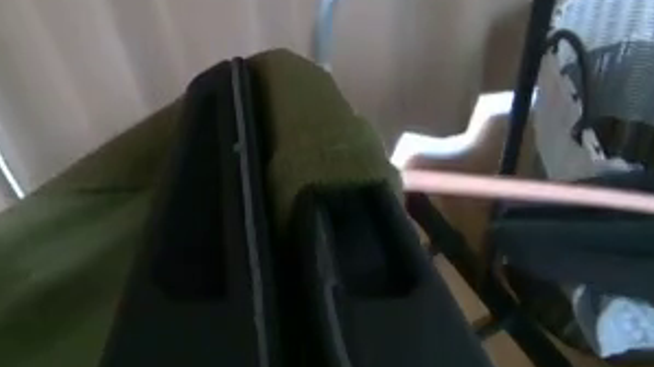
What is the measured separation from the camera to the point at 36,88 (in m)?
0.775

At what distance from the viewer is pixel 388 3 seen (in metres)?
0.983

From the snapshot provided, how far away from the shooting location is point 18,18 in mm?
701

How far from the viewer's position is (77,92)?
2.665 feet

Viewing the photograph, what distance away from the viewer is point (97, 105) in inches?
33.19

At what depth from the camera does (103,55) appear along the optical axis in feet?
2.604

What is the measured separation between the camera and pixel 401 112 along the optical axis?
1177 mm
